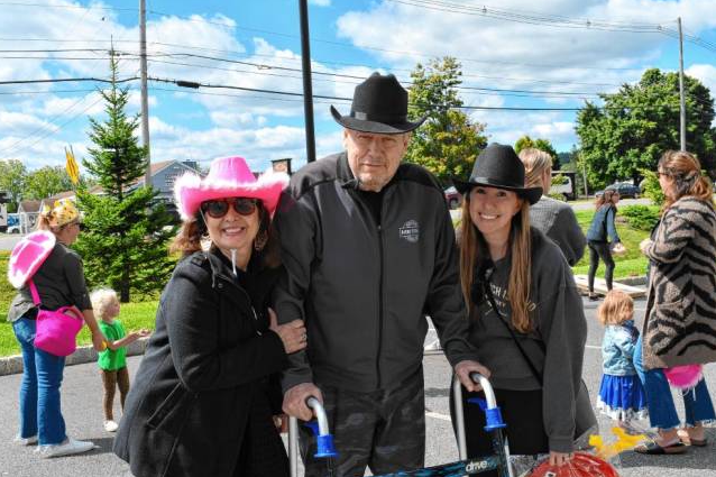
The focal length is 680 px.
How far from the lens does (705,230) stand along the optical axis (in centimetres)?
445

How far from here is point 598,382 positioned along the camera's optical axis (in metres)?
6.57

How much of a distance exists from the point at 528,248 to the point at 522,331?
1.15 feet

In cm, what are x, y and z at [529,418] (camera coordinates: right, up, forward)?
(73, -76, 289)

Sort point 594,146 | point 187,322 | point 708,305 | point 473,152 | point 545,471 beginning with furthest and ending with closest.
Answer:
point 594,146
point 473,152
point 708,305
point 545,471
point 187,322

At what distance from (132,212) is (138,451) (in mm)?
14392

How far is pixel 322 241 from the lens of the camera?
271 centimetres

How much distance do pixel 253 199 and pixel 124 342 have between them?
3316 mm

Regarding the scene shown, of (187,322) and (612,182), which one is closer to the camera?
(187,322)

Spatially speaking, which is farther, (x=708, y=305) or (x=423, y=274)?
(x=708, y=305)

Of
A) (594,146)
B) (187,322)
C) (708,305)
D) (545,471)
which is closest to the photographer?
(187,322)

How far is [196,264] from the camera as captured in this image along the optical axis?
241cm

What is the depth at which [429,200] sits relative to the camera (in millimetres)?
2877

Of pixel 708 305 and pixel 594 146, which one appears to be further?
pixel 594 146

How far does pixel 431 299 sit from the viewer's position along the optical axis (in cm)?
293

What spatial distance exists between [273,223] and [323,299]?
363 millimetres

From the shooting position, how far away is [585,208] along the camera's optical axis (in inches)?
1410

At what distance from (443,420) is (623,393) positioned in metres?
1.44

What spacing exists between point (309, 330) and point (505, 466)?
936mm

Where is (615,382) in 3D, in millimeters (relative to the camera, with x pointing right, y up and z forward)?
(1919, -1070, 5069)

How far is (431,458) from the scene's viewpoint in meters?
4.80

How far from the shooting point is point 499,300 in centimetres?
287

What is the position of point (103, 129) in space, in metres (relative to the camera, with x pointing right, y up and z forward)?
(-6.03, 2.58, 16.14)
